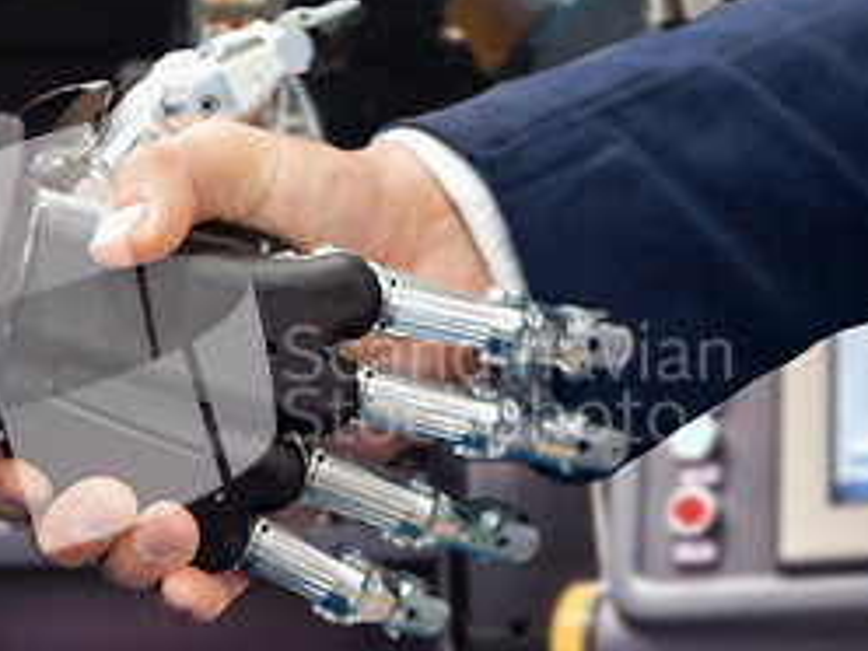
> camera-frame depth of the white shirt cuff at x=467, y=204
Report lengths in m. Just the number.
0.420
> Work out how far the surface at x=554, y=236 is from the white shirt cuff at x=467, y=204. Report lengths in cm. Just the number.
2.6
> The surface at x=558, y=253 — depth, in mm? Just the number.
423
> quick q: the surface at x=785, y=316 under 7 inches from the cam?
nope
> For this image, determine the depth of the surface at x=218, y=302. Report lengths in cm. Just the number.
34.6
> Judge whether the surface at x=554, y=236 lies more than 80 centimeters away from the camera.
nope
